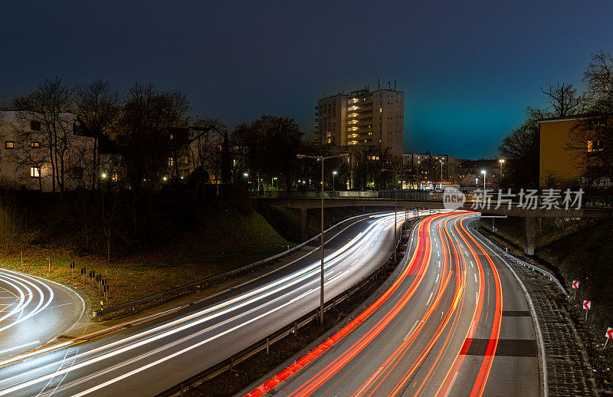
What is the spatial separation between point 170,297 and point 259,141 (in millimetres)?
47915

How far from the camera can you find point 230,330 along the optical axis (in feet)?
69.1

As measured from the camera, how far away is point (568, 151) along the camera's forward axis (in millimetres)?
51781

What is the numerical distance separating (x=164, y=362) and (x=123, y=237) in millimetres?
26822

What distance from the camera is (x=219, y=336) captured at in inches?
795

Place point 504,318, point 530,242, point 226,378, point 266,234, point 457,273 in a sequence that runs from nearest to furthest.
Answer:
point 226,378, point 504,318, point 457,273, point 530,242, point 266,234

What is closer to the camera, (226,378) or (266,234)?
(226,378)

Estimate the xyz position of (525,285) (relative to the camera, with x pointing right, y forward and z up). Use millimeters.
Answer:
(17393, 31969, -6915)

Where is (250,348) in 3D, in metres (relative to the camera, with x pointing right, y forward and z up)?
(-2.29, 16.55, -6.16)

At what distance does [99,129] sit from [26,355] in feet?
103

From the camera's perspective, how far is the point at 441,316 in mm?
23781

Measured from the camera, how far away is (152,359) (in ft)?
55.8

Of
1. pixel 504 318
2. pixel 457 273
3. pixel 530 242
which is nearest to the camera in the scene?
pixel 504 318

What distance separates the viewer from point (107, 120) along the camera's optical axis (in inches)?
1721

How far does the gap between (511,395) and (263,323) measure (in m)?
12.7

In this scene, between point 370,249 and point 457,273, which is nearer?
point 457,273

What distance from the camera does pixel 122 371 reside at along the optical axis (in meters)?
15.7

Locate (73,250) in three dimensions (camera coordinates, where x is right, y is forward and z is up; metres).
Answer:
(-22.97, 39.72, -5.11)

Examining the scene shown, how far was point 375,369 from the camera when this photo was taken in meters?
16.4

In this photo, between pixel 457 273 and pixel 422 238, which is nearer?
pixel 457 273

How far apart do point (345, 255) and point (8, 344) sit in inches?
1370

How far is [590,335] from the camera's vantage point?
2098cm

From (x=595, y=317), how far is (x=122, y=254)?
38.9 metres
